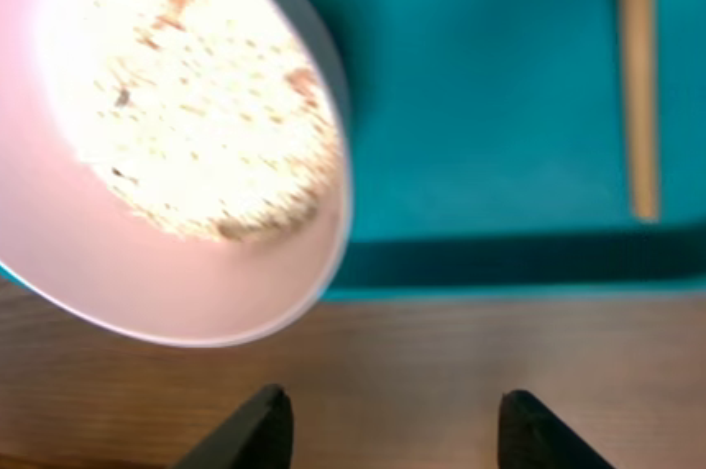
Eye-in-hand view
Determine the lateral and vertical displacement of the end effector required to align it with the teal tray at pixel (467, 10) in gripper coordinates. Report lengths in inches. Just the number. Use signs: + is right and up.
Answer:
0.7, 2.4
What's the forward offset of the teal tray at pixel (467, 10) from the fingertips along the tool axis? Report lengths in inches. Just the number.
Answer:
3.1
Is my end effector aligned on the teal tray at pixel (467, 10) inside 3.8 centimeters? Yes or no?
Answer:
No.
